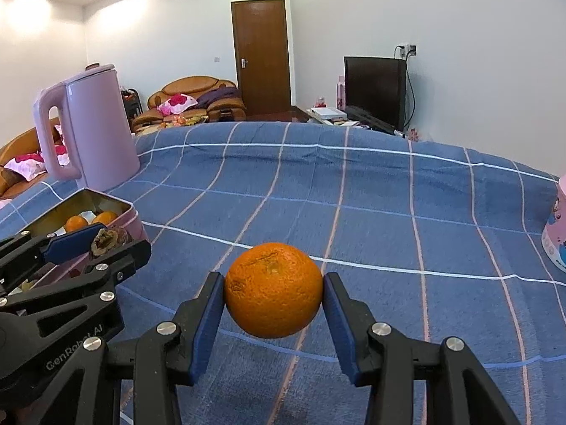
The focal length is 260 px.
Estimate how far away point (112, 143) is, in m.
0.373
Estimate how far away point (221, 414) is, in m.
0.113
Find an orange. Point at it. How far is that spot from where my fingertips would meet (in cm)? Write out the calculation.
Where the fingertips would meet: pixel (273, 282), depth ≈ 12.9 cm
Orange: pixel (274, 283), depth ≈ 10.2 cm
Ahead = object depth - fingertip depth = 10.2 - 12.9 = -2.7 cm
Right of the fingertips ≈ 0.0 cm
Down from the fingertips ≈ -0.7 cm
Total distance = √(ahead² + right² + down²) = √((-2.7)² + 0.0² + (-0.7)²) = 2.8 cm
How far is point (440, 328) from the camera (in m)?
0.143
